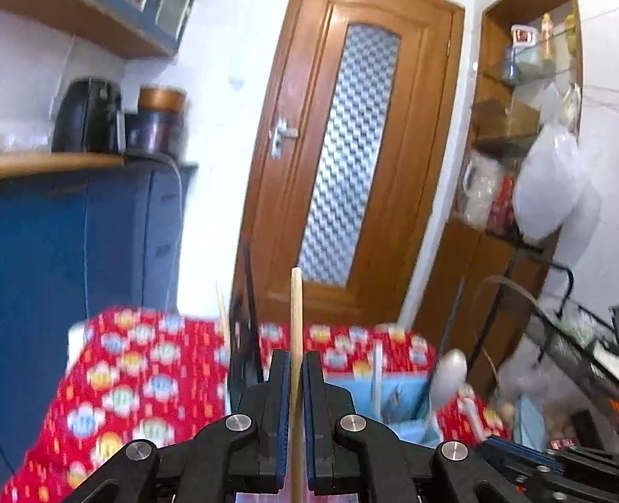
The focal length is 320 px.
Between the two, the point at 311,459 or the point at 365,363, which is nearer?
the point at 311,459

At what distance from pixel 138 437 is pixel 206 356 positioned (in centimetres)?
16.9

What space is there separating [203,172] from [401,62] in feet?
3.55

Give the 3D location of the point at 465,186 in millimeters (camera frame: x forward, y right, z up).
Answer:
(1240, 655, 281)

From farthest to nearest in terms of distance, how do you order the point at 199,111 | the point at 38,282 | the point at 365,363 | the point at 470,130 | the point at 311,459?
1. the point at 199,111
2. the point at 470,130
3. the point at 38,282
4. the point at 365,363
5. the point at 311,459

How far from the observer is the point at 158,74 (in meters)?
1.32

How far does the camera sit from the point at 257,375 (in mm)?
225

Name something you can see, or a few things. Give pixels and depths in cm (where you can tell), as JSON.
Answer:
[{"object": "wooden door", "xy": [347, 152], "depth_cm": 142.2}, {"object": "wooden chopstick", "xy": [296, 324]}]

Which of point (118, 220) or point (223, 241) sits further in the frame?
point (223, 241)

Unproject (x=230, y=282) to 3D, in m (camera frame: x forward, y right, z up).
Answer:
(1.595, -0.395, -0.152)

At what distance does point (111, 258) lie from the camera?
0.89 meters

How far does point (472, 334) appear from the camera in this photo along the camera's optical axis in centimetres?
93.5

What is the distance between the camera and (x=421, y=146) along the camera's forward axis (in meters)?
1.41

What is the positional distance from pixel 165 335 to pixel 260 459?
0.42 metres

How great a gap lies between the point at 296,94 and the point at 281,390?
1.46m

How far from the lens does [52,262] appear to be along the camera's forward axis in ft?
1.96

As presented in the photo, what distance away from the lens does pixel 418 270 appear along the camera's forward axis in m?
1.55

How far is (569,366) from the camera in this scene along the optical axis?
34.1 centimetres
